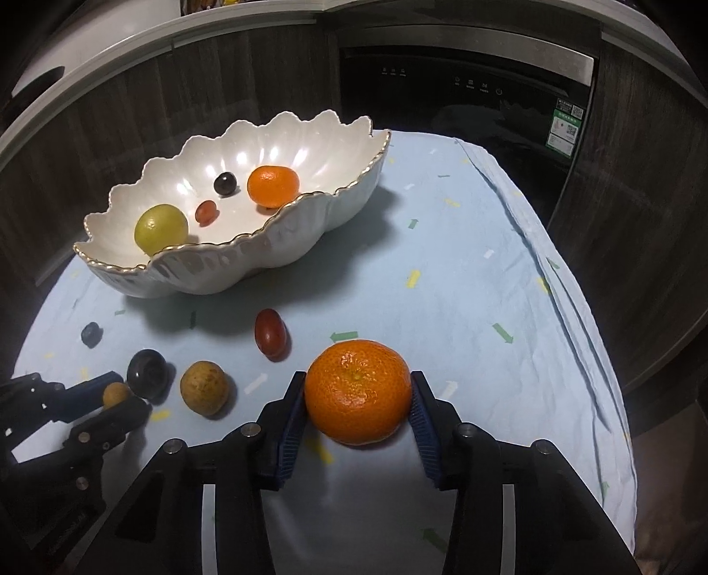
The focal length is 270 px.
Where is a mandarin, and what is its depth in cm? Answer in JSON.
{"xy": [357, 384], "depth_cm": 9.4}
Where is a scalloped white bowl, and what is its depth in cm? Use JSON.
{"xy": [337, 160], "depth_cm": 23.6}
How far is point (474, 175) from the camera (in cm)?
26.4
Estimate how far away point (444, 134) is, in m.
0.43
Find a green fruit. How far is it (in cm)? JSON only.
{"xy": [163, 226], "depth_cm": 16.0}
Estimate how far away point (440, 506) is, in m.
0.09
